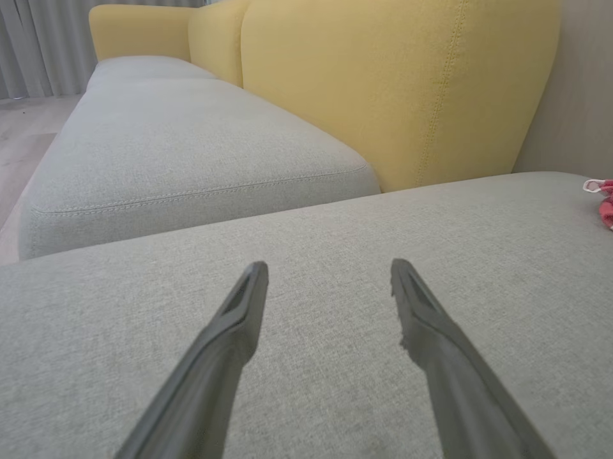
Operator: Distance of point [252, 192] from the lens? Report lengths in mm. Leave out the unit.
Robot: 479
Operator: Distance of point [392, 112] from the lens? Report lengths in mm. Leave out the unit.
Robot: 582
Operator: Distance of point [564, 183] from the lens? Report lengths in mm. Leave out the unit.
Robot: 451
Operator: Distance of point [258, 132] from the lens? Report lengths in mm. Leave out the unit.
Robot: 591
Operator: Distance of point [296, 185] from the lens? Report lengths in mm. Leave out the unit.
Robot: 507
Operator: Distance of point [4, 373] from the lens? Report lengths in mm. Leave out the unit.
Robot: 152
